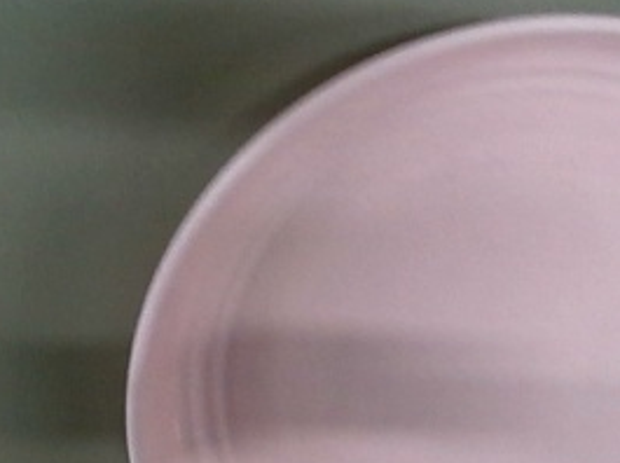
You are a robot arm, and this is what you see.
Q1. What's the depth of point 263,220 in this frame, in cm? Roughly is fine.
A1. Close to 21 centimeters.

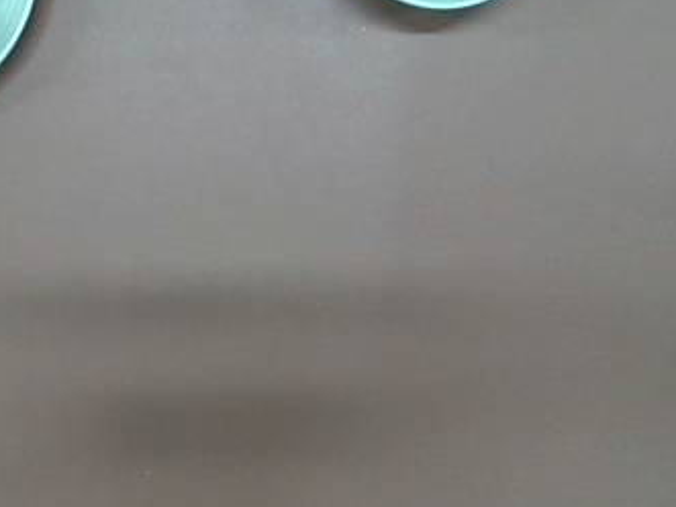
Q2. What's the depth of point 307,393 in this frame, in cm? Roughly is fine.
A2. Close to 54 centimeters.

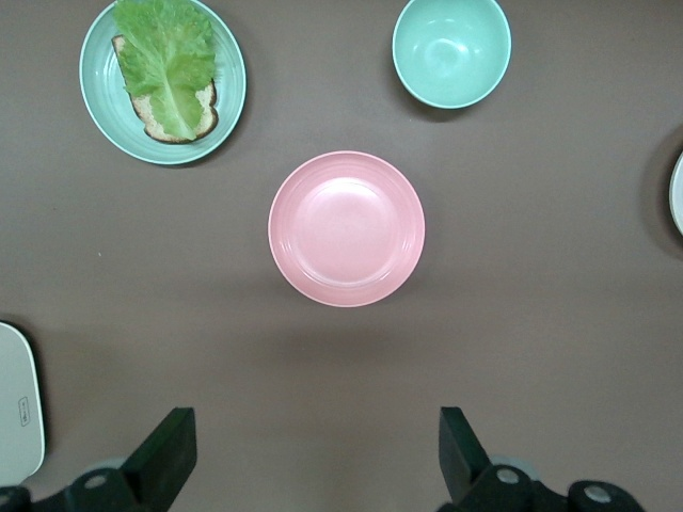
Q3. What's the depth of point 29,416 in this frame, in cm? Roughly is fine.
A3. Close to 55 centimeters.

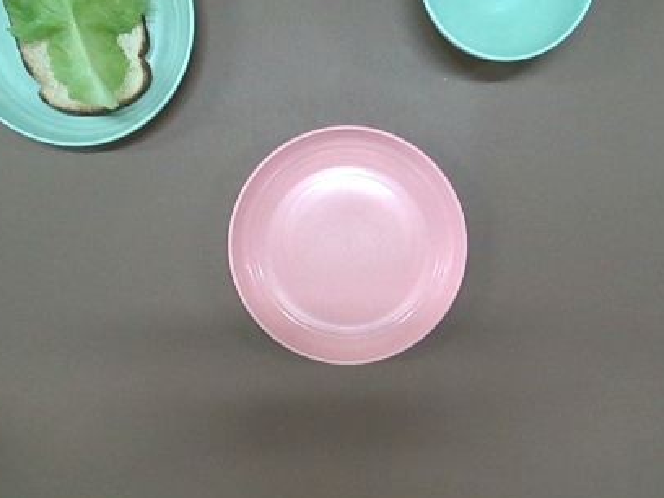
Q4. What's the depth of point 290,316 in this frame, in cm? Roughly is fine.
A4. Close to 53 centimeters.

